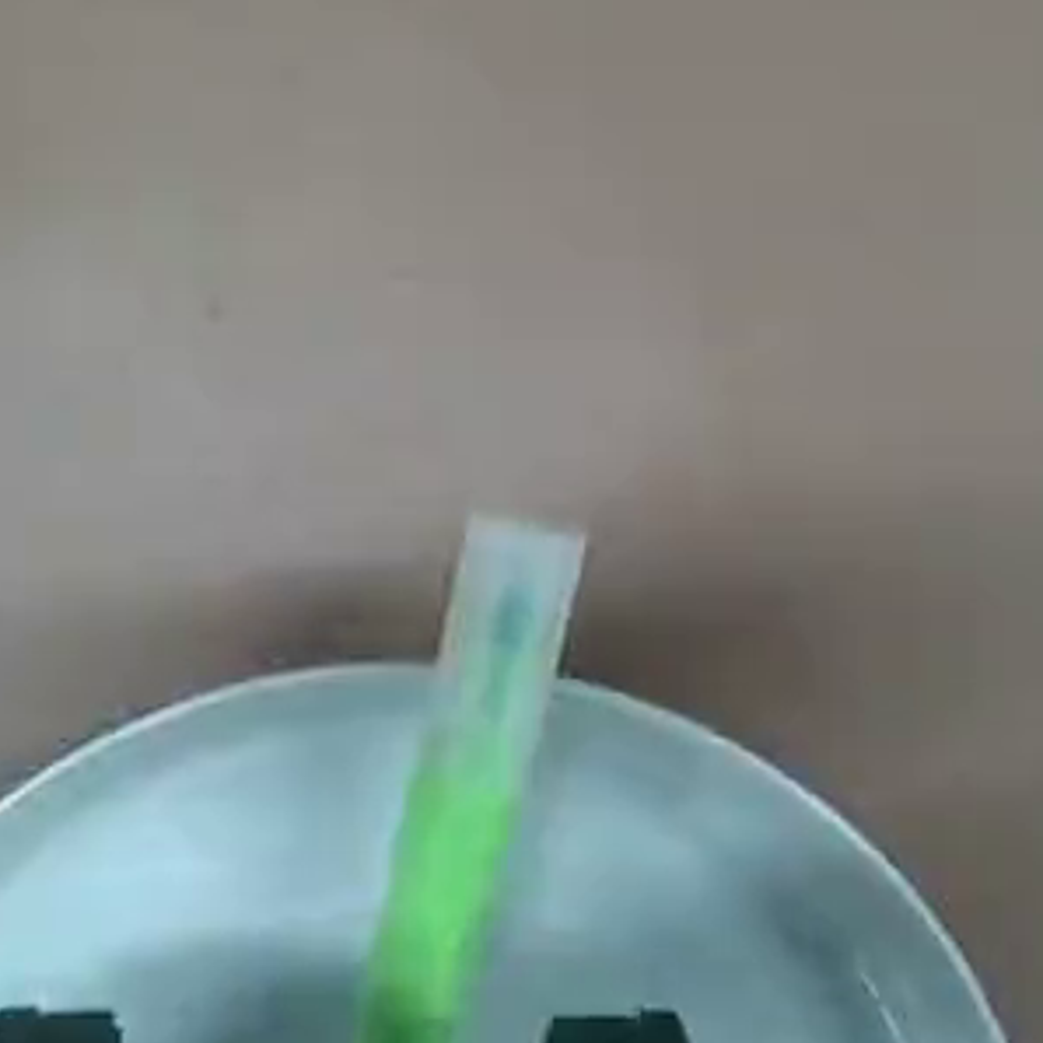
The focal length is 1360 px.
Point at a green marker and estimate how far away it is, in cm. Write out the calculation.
Location: (523, 572)
Endpoints: (379, 941), (477, 963)
Apparent span = √((477 − 379)² + (963 − 941)²) = 100 px
Actual span ≈ 1.4 cm
Depth = focal length × actual span / apparent span = 1360 × 1.4 / 100 = 19.0 cm
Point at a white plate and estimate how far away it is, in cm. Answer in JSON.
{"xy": [187, 880], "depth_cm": 20.0}
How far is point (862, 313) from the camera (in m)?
0.205
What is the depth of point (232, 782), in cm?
19.8
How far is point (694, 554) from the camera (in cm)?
20.6
